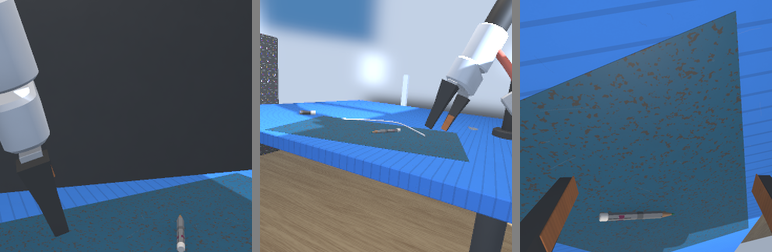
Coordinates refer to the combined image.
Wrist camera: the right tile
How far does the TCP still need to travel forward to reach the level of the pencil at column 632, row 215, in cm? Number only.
6.9
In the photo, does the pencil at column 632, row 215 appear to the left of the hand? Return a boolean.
True
